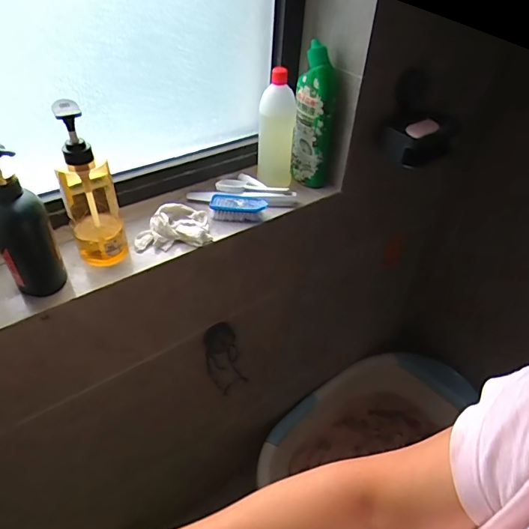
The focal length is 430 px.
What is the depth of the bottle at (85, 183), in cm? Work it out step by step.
Edges: (63, 98), (108, 266)
True size ≈ 23.5 cm
Size in pixels = sqrt((108 - 63)^2 + (266 - 98)^2) = 174 px
Distance from the camera = focal length * true size / size in pixels = 430 * 23.5 / 174 = 58.1 cm
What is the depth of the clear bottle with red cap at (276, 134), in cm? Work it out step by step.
Edges: (278, 66), (275, 187)
True size ≈ 21.2 cm
Size in pixels = sqrt((278 - 275)^2 + (187 - 66)^2) = 121 px
Distance from the camera = focal length * true size / size in pixels = 430 * 21.2 / 121 = 75.3 cm
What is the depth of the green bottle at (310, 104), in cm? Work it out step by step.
Edges: (318, 39), (308, 187)
True size ≈ 25.9 cm
Size in pixels = sqrt((318 - 308)^2 + (187 - 39)^2) = 148 px
Distance from the camera = focal length * true size / size in pixels = 430 * 25.9 / 148 = 75.2 cm
